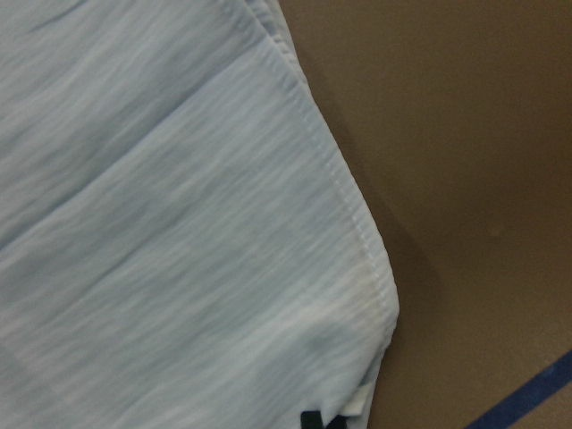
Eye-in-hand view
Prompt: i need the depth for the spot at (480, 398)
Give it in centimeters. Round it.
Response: 16 centimeters

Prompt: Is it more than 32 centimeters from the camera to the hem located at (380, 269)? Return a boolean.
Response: false

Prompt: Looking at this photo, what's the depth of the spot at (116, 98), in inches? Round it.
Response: 6 inches

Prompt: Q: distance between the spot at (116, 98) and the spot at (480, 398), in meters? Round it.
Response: 0.18 meters

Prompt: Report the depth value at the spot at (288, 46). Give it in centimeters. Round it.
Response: 16 centimeters

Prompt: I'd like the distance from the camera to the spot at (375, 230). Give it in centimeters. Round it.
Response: 16 centimeters

